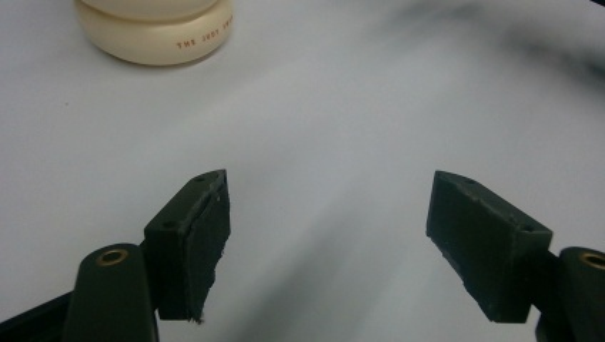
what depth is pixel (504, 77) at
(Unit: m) 0.282 meters
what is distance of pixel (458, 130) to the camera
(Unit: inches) 9.2 inches
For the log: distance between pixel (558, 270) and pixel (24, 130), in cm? 24.3 centimeters
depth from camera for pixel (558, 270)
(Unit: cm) 6.3 centimeters
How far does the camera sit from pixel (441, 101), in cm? 24.9 centimeters
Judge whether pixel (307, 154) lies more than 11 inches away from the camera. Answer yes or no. no
